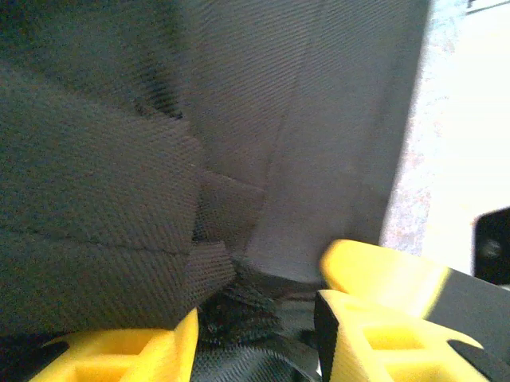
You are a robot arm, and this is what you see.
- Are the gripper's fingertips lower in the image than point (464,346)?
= no
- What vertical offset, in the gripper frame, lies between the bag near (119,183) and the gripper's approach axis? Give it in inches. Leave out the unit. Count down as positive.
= -1.8
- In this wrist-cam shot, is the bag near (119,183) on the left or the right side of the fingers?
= left
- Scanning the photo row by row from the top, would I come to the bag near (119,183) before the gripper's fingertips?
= yes
